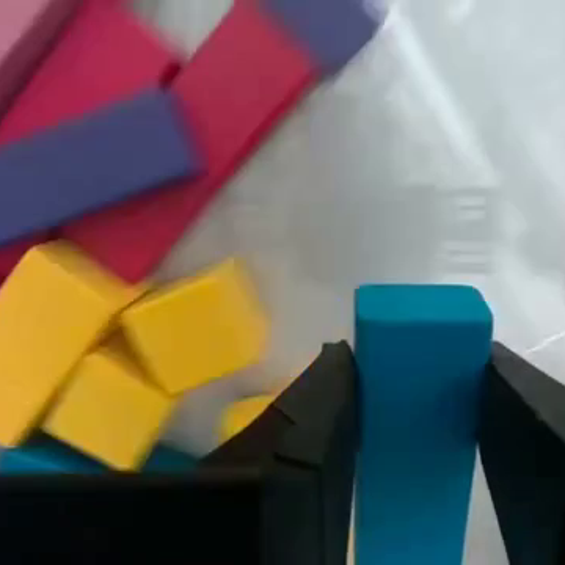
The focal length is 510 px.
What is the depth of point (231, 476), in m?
0.036
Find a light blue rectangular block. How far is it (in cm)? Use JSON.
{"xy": [421, 391], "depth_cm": 10.0}
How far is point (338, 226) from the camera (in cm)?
17.8
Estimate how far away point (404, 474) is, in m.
0.107
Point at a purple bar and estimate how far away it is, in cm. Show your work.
Position in the image: (55, 173)
Opposite edges: (36, 132), (68, 220)
Apparent size = sqrt((68 - 36)**2 + (220 - 132)**2) = 94 px
Real size ~ 2.6 cm
Distance = focal length * real size / apparent size = 510 * 2.6 / 94 = 14.1 cm
